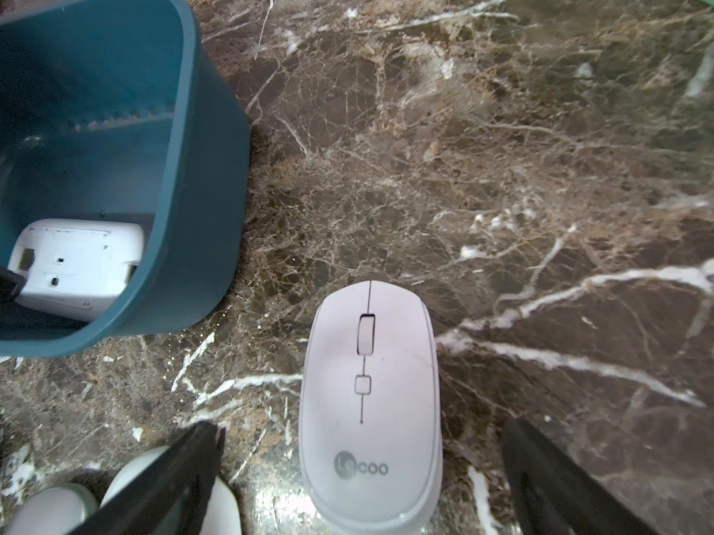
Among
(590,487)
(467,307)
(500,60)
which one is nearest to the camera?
(590,487)

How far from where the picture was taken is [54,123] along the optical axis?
0.738ft

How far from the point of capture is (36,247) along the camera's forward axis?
0.578 feet

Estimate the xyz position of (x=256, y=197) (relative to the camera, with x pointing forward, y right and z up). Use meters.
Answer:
(0.183, -0.061, 0.039)

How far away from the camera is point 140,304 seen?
0.367 ft

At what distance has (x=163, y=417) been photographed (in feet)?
0.55

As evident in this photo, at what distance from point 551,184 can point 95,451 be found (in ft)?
0.93

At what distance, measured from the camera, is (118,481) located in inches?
5.71

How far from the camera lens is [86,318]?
6.96 inches

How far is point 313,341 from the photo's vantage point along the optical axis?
0.437 ft

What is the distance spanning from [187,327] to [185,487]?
3.84 inches

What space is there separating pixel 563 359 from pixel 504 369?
0.03 meters

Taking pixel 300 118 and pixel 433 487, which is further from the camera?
pixel 300 118

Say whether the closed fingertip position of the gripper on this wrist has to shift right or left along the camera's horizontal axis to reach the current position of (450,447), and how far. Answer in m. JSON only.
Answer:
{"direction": "right", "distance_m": 0.041}

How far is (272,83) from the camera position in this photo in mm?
198

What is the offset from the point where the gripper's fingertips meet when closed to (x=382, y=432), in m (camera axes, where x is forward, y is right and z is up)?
(0.018, 0.009, -0.007)

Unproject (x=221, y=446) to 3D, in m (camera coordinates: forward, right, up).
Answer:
(0.157, -0.071, -0.087)

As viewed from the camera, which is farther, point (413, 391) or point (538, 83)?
point (538, 83)

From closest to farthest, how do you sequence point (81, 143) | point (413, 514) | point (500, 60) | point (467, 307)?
1. point (413, 514)
2. point (467, 307)
3. point (500, 60)
4. point (81, 143)

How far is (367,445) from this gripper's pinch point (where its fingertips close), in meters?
0.02

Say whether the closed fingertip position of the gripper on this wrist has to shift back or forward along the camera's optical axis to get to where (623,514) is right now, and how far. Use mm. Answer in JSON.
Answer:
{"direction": "back", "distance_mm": 35}

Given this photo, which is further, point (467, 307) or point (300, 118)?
point (300, 118)

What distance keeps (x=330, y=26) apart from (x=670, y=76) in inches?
7.31

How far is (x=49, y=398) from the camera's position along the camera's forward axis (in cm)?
18.8

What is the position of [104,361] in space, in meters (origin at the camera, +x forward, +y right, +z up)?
(0.184, -0.156, -0.054)

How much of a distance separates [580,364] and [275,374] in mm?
143

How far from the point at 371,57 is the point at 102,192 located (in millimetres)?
201
